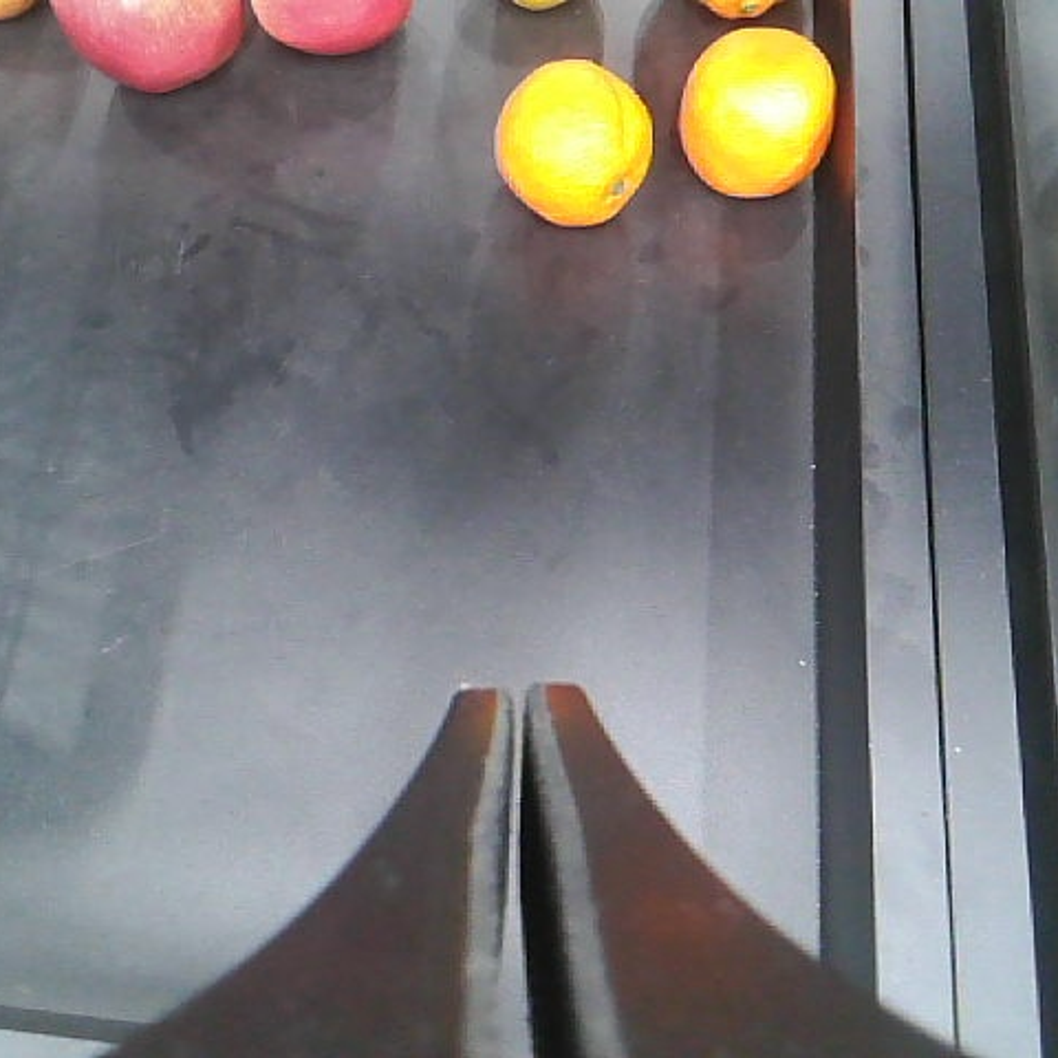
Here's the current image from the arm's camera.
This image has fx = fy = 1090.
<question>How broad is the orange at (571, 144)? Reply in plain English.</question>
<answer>The width across the orange at (571, 144) works out to 2.9 inches.</answer>
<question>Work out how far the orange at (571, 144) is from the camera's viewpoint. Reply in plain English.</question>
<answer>Looking through the camera, the orange at (571, 144) is about 19.5 inches away.</answer>
